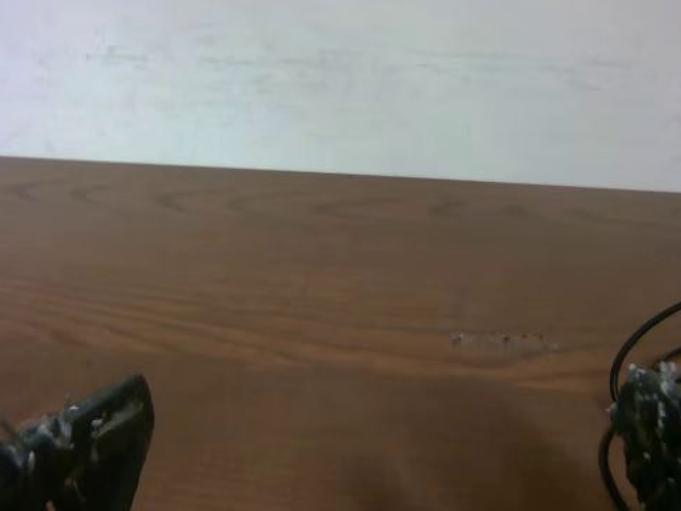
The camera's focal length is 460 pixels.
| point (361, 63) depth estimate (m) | 0.536 |
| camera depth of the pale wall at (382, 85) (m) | 0.545 |
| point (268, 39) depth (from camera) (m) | 0.543 |
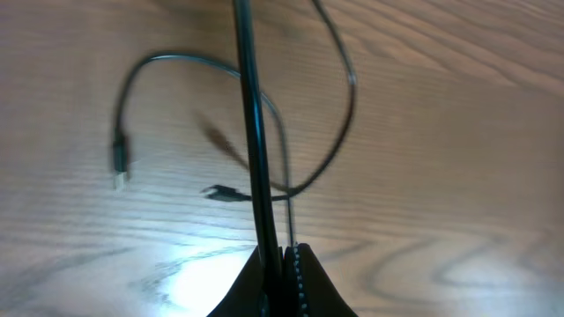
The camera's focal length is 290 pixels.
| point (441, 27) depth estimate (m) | 0.279 |
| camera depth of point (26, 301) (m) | 0.207 |
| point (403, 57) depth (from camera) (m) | 0.271 |
